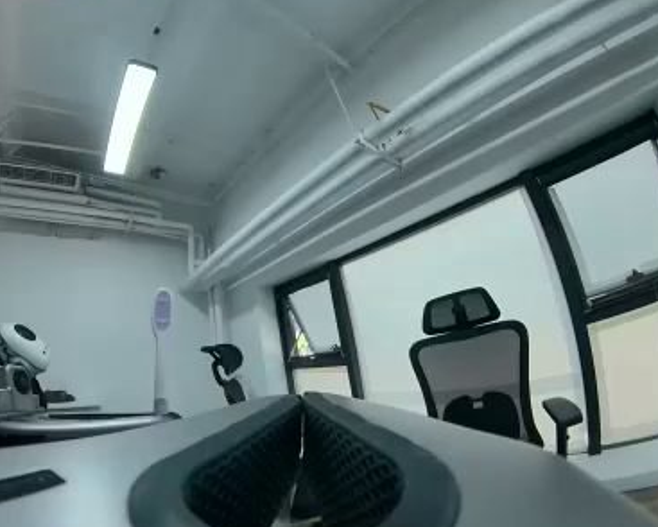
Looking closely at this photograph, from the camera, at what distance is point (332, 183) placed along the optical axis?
5.641ft

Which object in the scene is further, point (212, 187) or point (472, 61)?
point (212, 187)

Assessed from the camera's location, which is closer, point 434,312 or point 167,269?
point 434,312

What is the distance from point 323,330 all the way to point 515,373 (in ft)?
6.081

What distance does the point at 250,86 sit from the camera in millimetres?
2126

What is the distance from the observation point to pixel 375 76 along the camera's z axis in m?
1.761

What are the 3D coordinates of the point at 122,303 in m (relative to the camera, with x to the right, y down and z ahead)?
(-2.350, 0.474, 2.590)

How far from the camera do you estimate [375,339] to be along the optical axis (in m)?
2.230

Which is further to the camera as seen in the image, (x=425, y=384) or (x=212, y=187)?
(x=212, y=187)

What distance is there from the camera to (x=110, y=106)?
183.7 cm

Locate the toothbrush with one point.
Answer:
(162, 318)

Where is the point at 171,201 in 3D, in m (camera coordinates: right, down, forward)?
(-2.040, -0.808, 3.128)

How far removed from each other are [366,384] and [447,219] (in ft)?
4.907

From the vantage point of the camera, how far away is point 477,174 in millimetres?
1428

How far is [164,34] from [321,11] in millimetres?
1211

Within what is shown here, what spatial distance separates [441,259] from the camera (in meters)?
1.909

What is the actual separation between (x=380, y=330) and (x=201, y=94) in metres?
2.632

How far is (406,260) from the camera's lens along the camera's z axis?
2.106 metres
